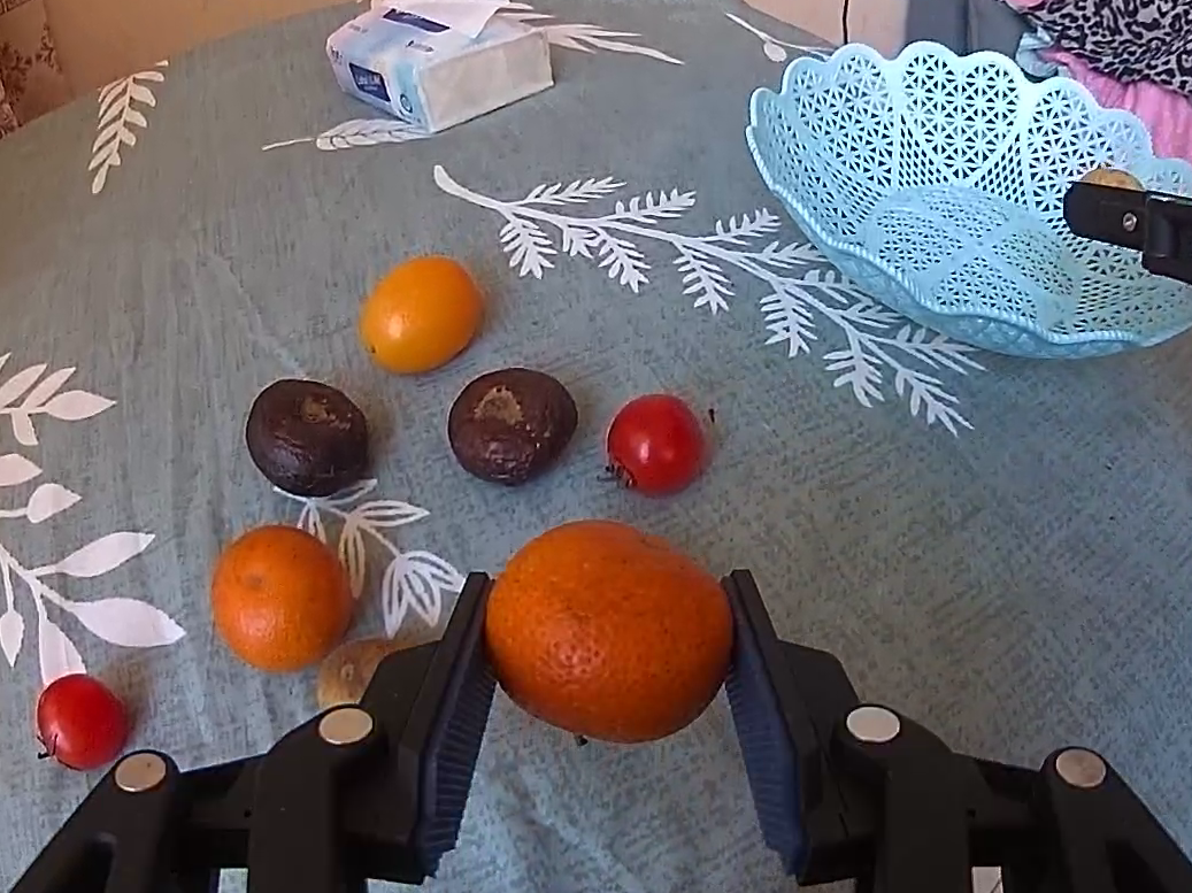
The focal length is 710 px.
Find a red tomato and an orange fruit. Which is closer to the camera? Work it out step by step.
Red tomato: pixel (658, 443), depth ≈ 20.0 cm
Orange fruit: pixel (606, 629), depth ≈ 9.4 cm
Comparison: 9.4 < 20.0
Answer: orange fruit
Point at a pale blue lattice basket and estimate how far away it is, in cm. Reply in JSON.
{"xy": [925, 168], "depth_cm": 32.1}
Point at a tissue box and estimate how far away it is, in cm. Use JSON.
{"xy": [433, 74], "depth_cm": 34.7}
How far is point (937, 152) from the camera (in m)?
0.321
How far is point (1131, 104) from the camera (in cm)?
96.8
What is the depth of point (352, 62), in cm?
38.1
